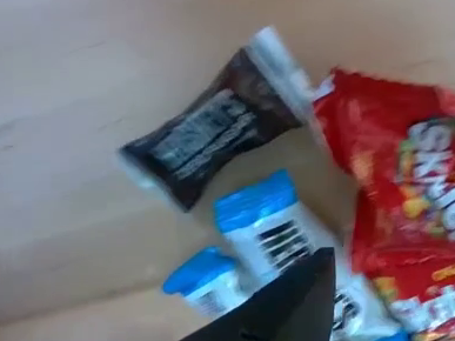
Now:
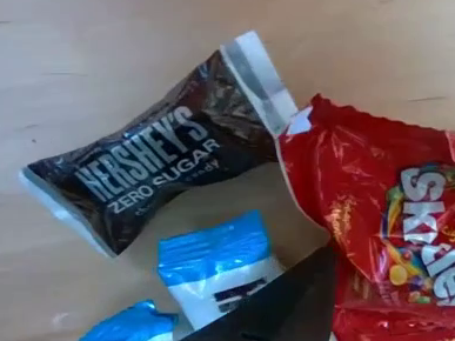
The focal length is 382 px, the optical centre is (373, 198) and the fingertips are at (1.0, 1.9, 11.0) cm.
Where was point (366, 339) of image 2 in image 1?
[388, 271]
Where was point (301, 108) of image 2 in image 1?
[321, 79]
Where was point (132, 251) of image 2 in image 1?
[198, 207]
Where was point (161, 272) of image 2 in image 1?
[219, 223]
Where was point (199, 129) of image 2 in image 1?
[234, 107]
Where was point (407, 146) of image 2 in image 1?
[412, 103]
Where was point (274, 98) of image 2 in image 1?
[289, 76]
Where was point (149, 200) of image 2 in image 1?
[206, 166]
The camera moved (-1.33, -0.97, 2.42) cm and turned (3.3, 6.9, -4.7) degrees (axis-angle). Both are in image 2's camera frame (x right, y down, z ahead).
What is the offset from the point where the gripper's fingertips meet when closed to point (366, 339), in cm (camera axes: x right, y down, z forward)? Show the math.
In image 1: (388, 271)
Lens distortion: small
Without the rotation = (388, 271) rotated by (-3.3, -6.9, 4.7) degrees = (335, 293)
Parallax in y = 293 - 339 = -46 px
Pixels from centre = 293 - 198 = 95 px
Depth = (focal length * move down - pixels from centre * move ahead) / parallax = (382 * (-0.97) - 95 * 2.42) / (-46) = (-370.54 - 229.9) / (-46) = -600.44 / (-46) = 13.1 cm
Right of the camera = (x - centre x) * depth / focal length = (366 - 373) * 13.1 / 382 = -0.2 cm
Down from the camera = (y - centre y) * depth / focal length = (339 - 198) * 13.1 / 382 = 4.8 cm
Offset = (right, down, depth) - fingertips = (-0.2, 4.8, 13.1) - (1.0, 1.9, 11.0) = (-1.2, 2.9, 2.1) cm
If I closed now, would that point be between the fingertips? no
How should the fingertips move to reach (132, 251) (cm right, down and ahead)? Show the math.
In image 1: (198, 207)
Lens distortion: small
Without the rotation = (198, 207) rotated by (-3.3, -6.9, 4.7) degrees = (137, 213)
Parallax in y = 213 - 251 = -38 px
Pixels from centre = 213 - 198 = 15 px
Depth = (focal length * move down - pixels from centre * move ahead) / parallax = (382 * (-0.97) - 15 * 2.42) / (-38) = (-370.54 - 36.3) / (-38) = -406.84 / (-38) = 10.7 cm
Right of the camera = (x - centre x) * depth / focal length = (132 - 373) * 10.7 / 382 = -6.8 cm
Down from the camera = (y - centre y) * depth / focal length = (251 - 198) * 10.7 / 382 = 1.5 cm
Offset = (right, down, depth) - fingertips = (-6.8, 1.5, 10.7) - (1.0, 1.9, 11.0) = (-7.8, -0.4, -0.3) cm
If I closed now, would that point be between the fingertips? no
